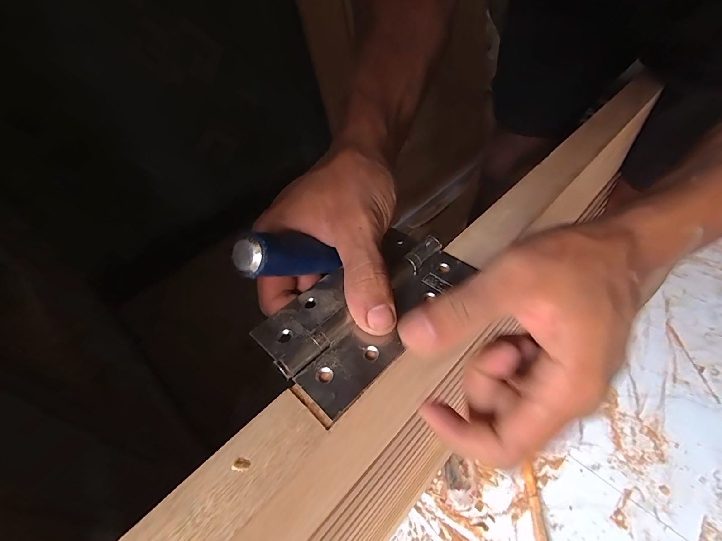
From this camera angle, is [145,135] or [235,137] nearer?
[145,135]

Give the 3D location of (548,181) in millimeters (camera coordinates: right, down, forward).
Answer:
(150, -71, 275)

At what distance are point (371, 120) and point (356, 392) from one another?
0.17 meters

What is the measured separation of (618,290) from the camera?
0.15 metres

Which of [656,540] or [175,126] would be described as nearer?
[656,540]

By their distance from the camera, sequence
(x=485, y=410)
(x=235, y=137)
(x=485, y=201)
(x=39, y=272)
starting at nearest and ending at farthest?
(x=485, y=410), (x=485, y=201), (x=39, y=272), (x=235, y=137)

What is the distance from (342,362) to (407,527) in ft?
2.01

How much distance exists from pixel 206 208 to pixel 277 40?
1.818ft

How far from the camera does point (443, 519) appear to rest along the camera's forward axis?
0.62 meters

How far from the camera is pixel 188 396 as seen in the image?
0.79 m

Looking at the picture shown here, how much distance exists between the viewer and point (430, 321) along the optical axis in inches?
6.56

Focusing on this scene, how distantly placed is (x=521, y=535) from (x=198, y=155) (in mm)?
1143

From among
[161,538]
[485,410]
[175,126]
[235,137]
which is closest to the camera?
[161,538]

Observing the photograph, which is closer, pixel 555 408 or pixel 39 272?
pixel 555 408

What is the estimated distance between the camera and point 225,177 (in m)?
1.10

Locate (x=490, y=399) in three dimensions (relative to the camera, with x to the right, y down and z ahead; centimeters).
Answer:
(6.8, 6.7, 18.0)

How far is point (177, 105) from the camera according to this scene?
0.85m

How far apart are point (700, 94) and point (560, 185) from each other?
25.5 centimetres

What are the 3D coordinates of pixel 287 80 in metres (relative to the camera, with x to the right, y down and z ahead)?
(-0.237, -0.616, 1.122)

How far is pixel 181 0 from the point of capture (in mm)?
755

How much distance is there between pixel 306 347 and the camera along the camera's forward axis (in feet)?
0.59

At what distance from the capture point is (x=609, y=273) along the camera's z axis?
6.15 inches

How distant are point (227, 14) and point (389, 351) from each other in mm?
1010
